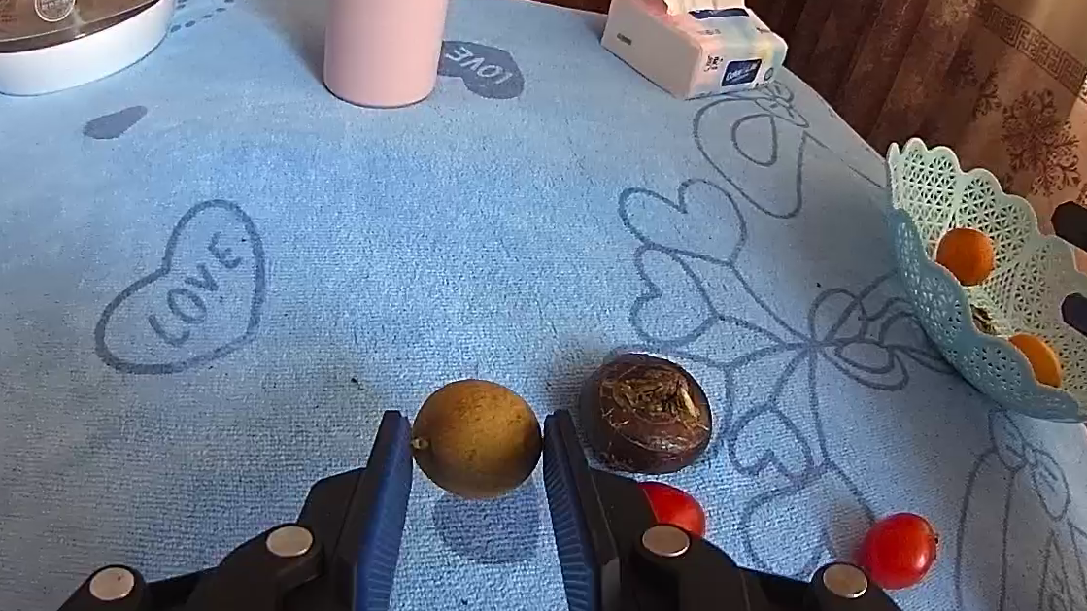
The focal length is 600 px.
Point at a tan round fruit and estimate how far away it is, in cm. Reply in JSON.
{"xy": [476, 446], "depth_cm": 11.8}
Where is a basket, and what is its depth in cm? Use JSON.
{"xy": [960, 208], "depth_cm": 31.3}
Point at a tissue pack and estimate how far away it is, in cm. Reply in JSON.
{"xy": [697, 43], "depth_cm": 36.2}
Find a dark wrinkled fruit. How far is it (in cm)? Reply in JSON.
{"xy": [644, 414], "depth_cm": 16.8}
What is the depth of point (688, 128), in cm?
35.1
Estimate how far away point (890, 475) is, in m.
0.185
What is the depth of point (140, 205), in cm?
21.5
